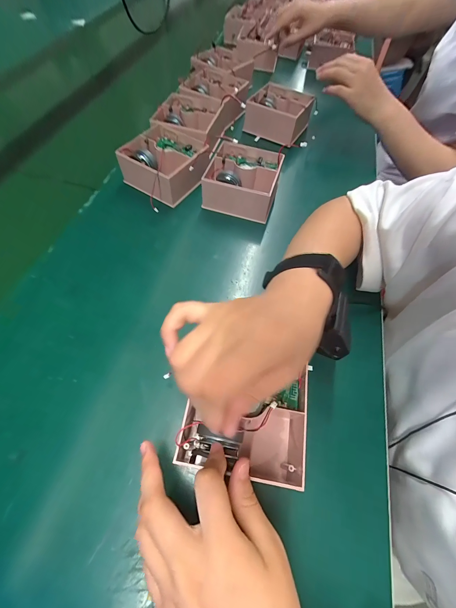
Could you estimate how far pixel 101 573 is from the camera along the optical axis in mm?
194

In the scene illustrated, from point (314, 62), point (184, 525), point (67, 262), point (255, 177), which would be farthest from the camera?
point (314, 62)

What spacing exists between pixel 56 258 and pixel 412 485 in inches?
17.95

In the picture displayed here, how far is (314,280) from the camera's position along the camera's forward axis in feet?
0.67

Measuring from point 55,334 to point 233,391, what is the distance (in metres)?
0.25

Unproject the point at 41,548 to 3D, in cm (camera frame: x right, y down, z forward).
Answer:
(-14.6, 19.2, 20.0)

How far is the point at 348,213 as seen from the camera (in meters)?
0.29

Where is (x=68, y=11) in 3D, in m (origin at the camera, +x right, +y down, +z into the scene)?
(-0.534, -0.979, 0.851)

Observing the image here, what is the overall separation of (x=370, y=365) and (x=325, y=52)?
0.82 meters

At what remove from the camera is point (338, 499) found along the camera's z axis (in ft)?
0.79

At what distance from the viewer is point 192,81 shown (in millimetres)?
510

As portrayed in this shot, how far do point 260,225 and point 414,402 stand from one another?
11.28 inches

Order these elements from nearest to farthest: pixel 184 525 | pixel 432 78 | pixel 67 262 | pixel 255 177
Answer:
1. pixel 184 525
2. pixel 67 262
3. pixel 255 177
4. pixel 432 78

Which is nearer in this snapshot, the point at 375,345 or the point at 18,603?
the point at 18,603

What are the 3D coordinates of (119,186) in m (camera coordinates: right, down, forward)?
(-0.174, -0.188, 0.407)

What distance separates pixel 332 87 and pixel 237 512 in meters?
0.57

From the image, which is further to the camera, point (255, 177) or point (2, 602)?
point (255, 177)

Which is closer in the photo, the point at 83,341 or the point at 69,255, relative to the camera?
the point at 83,341

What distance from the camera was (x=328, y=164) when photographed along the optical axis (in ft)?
1.67

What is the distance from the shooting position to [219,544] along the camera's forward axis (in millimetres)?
142

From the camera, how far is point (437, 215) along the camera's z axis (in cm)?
21.8

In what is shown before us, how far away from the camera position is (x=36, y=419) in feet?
0.81

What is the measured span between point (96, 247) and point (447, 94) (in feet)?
2.00
